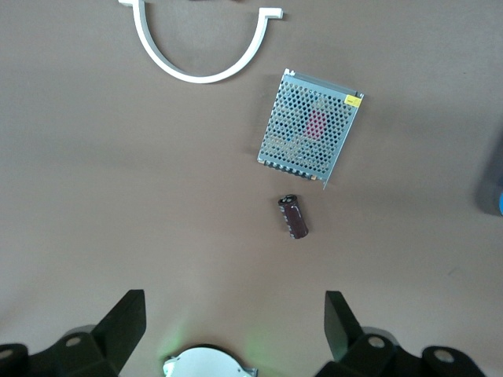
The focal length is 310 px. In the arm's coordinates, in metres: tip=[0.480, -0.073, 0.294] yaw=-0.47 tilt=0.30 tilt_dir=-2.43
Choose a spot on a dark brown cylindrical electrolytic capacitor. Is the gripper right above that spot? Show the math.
Dark brown cylindrical electrolytic capacitor: at (288, 204)
Spot straight below the gripper: (269, 163)
Error right in the image ≈ 0.028 m
Error up in the image ≈ -0.061 m
Image right, in the arm's axes = (cos(yaw), sin(yaw)) = (cos(-0.47), sin(-0.47)) = (0.892, -0.453)
Image up, in the arm's axes = (-sin(yaw), cos(yaw)) = (0.453, 0.892)
Move = error right * image right + error up * image up = 0.028 * (0.892, -0.453) + (-0.061) * (0.453, 0.892) = (-0.003, -0.067) m
New position = tip + move = (0.480, -0.073) + (-0.003, -0.067) = (0.477, -0.140) m
Distance to move = sqrt((-0.003)^2 + (-0.067)^2) = 0.067 m
Lined up (within 0.02 m)? 0.067 >= 0.02, so no
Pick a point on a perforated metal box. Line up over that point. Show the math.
Perforated metal box: at (313, 114)
Spot straight below the gripper: (269, 163)
Error right in the image ≈ 0.055 m
Error up in the image ≈ 0.069 m
Image right, in the arm's axes = (cos(yaw), sin(yaw)) = (cos(-0.47), sin(-0.47)) = (0.892, -0.453)
Image up, in the arm's axes = (-sin(yaw), cos(yaw)) = (0.453, 0.892)
Move = error right * image right + error up * image up = 0.055 * (0.892, -0.453) + 0.069 * (0.453, 0.892) = (0.080, 0.037) m
New position = tip + move = (0.480, -0.073) + (0.080, 0.037) = (0.560, -0.036) m
Distance to move = sqrt(0.080^2 + 0.037^2) = 0.088 m
Already lined up (within 0.02 m)? 0.088 >= 0.02, so no
